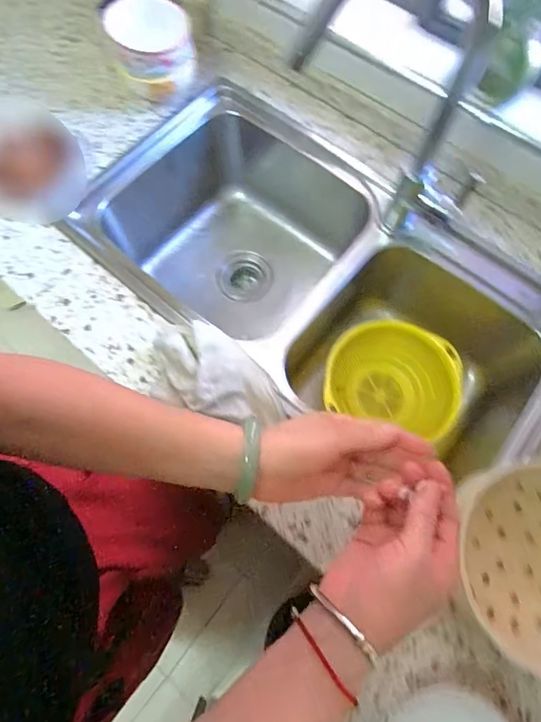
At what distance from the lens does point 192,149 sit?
0.733m

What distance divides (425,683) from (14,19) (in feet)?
4.129

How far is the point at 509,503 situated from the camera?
1.662 feet

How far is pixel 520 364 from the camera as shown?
0.681 m

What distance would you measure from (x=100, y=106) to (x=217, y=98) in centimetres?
20.5

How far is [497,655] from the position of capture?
1.549ft

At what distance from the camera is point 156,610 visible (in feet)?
1.476

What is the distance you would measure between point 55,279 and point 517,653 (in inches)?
28.34

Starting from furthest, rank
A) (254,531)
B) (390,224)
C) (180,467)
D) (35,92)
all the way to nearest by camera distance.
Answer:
1. (35,92)
2. (390,224)
3. (254,531)
4. (180,467)

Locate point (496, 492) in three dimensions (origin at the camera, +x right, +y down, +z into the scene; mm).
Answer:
(264, 152, 508)

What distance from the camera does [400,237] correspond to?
0.656 m

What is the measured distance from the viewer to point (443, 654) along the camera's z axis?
47.4 cm

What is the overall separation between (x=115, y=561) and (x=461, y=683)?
0.380 metres

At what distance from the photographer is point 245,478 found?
32.8 cm

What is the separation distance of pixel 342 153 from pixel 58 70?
0.543 metres

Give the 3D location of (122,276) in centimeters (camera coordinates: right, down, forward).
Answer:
(-21.9, -12.7, 62.0)

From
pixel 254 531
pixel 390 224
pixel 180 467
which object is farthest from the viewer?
pixel 390 224

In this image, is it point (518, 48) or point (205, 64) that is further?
point (205, 64)

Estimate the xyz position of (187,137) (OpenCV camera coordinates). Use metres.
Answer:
(-0.144, -0.389, 0.707)

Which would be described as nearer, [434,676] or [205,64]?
[434,676]

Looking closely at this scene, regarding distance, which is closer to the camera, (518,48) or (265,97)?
(518,48)

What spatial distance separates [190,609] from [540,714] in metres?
0.370

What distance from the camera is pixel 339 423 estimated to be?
13.70 inches
